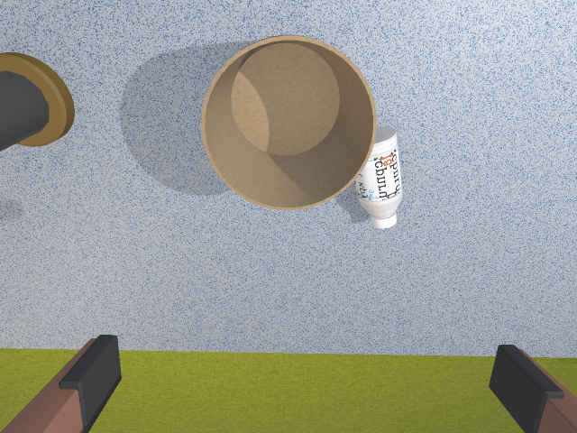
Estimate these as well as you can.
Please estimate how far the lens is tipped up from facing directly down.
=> 30°
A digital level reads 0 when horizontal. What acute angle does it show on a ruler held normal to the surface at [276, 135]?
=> 90°
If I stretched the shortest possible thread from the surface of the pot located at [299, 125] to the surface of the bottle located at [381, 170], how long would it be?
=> 11 mm
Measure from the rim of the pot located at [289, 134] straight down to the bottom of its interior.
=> 109 mm
